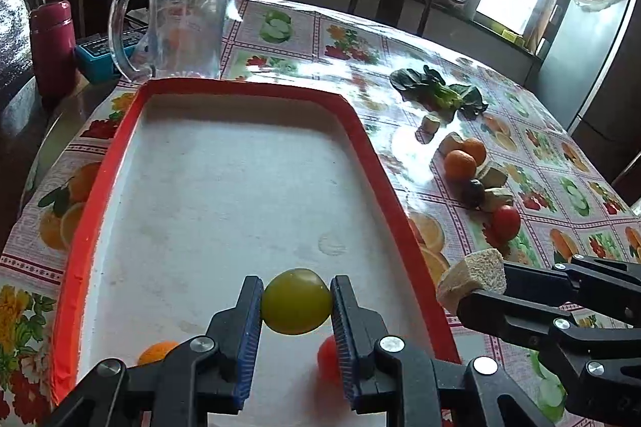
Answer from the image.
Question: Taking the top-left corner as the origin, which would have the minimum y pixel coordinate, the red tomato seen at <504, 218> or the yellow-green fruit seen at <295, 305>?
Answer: the red tomato

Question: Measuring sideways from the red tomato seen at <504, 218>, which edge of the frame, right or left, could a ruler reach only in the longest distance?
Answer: left

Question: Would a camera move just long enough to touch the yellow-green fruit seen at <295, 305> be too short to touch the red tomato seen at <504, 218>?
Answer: yes

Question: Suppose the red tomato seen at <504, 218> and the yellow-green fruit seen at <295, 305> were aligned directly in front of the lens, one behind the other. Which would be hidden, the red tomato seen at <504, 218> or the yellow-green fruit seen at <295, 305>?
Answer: the red tomato

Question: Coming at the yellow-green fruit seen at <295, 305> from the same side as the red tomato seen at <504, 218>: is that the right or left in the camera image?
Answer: right

